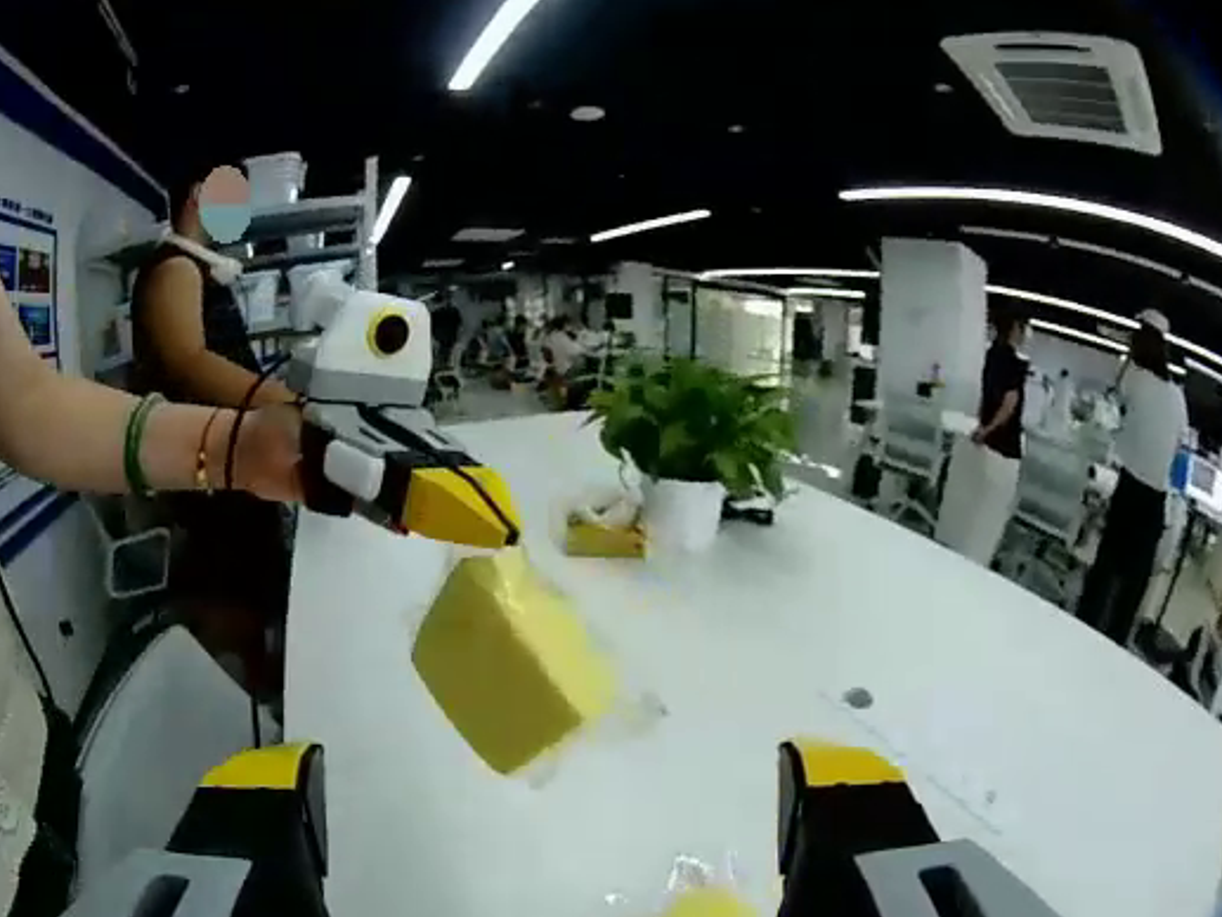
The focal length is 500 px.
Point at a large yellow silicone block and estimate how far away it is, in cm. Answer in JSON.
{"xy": [509, 662], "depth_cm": 20.0}
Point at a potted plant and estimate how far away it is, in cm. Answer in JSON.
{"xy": [703, 431], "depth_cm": 73.8}
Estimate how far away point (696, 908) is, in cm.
25.7
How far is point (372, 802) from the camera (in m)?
0.380
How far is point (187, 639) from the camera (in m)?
0.380
